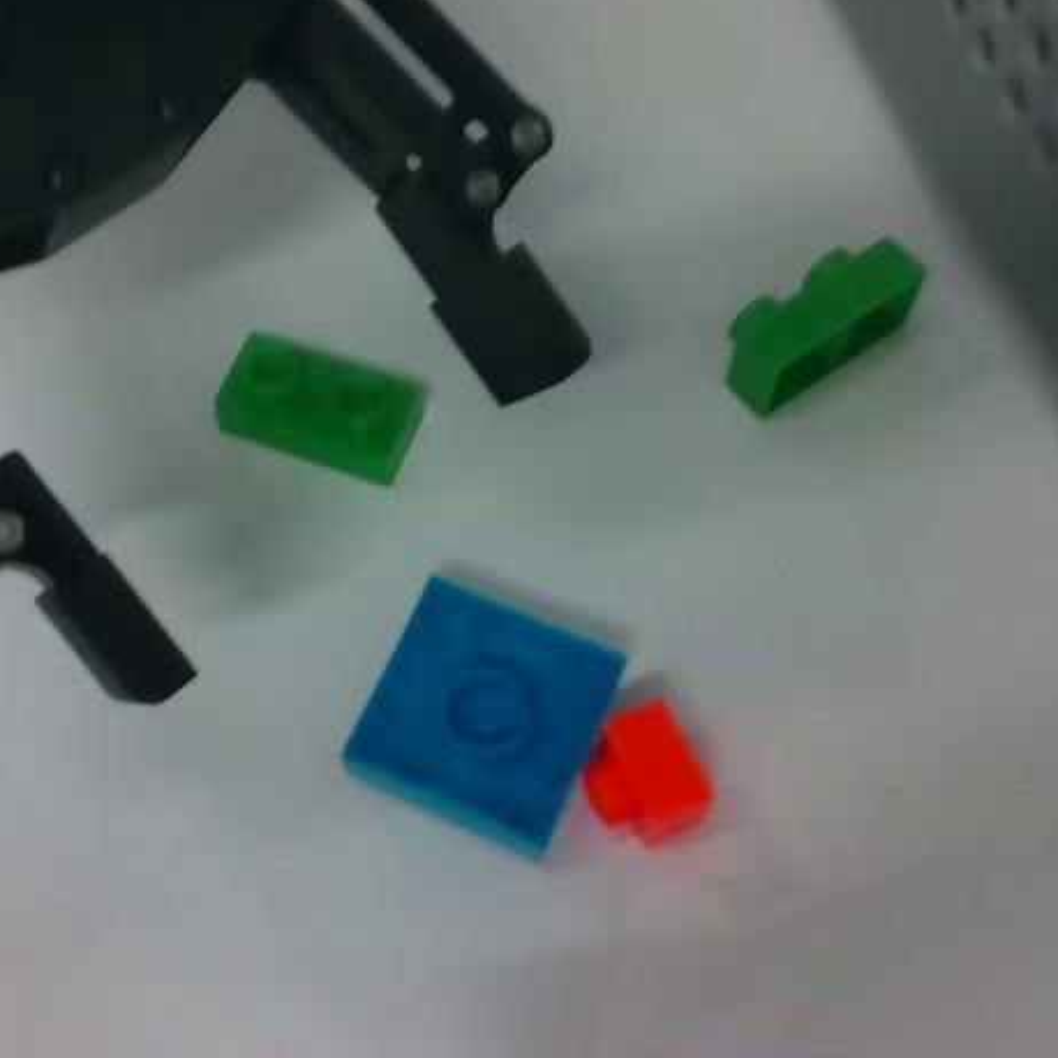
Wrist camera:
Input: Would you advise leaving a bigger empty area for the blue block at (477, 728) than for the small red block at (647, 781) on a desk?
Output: yes
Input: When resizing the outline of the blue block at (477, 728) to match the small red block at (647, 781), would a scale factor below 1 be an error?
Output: no
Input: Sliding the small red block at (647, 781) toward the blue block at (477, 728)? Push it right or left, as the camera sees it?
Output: left
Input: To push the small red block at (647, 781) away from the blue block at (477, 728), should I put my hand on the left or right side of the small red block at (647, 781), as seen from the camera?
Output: left
